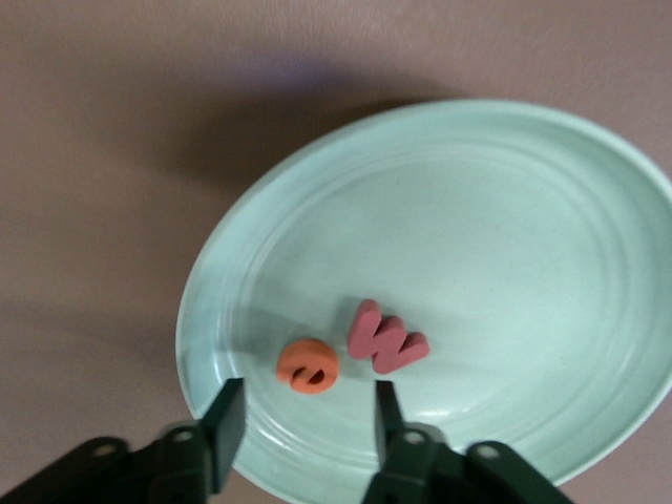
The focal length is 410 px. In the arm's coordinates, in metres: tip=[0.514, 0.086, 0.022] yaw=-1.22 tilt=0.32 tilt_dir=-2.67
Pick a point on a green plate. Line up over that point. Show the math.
Green plate: at (502, 225)
Going straight down, the gripper lands at: (312, 377)
Gap right in the image ~ 0.076 m
Gap up in the image ~ 0.067 m
Image right, in the arm's axes = (cos(yaw), sin(yaw)) = (cos(-1.22), sin(-1.22)) = (0.344, -0.939)
Image up, in the arm's axes = (-sin(yaw), cos(yaw)) = (0.939, 0.344)
Move = gap right * image right + gap up * image up = 0.076 * (0.344, -0.939) + 0.067 * (0.939, 0.344) = (0.089, -0.048) m
New position = tip + move = (0.514, 0.086) + (0.089, -0.048) = (0.603, 0.038) m
Length of the move = sqrt(0.089**2 + (-0.048)**2) = 0.101 m
Already lined up (within 0.02 m)? 0.101 >= 0.02, so no
